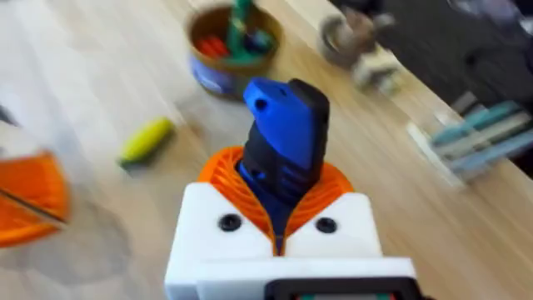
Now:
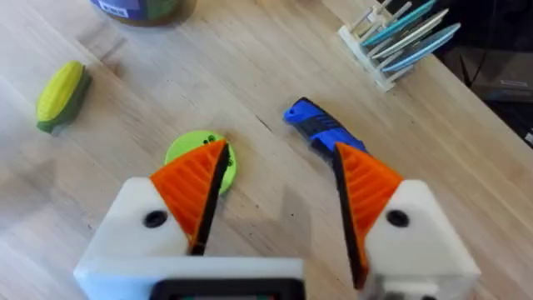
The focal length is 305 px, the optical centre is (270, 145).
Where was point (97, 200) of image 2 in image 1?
[146, 242]
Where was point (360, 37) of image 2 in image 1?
[428, 133]
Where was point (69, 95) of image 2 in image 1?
[154, 143]
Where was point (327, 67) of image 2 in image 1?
[392, 158]
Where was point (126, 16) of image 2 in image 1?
[219, 91]
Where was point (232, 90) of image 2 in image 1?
hidden
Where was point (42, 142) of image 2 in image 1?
[118, 177]
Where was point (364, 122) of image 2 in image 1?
[429, 220]
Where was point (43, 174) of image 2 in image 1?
[111, 207]
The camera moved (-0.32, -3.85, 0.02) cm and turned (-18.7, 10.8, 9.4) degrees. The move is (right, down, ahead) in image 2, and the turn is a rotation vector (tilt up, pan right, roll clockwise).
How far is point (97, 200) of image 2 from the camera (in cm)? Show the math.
Same point in image 1: (146, 242)
Lens distortion: small
Without the rotation = (146, 242) rotated by (18.7, -10.8, -9.4) degrees = (93, 168)
Shift in y = 168 - 200 = -32 px
Pixels from centre = 168 - 145 = 23 px
Depth = (focal length * move down - pixels from centre * move ahead) / shift = (305 * (-3.85) - 23 * 0.02) / (-32) = (-1174.25 - 0.46) / (-32) = -1174.71 / (-32) = 36.7 cm
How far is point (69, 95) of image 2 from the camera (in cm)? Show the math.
Same point in image 1: (154, 143)
Lens distortion: small
Without the rotation = (154, 143) rotated by (18.7, -10.8, -9.4) degrees = (67, 62)
Shift in y = 62 - 95 = -33 px
Pixels from centre = 62 - 145 = -83 px
Depth = (focal length * move down - pixels from centre * move ahead) / shift = (305 * (-3.85) - (-83) * 0.02) / (-33) = (-1174.25 - (-1.66)) / (-33) = -1172.59 / (-33) = 35.5 cm
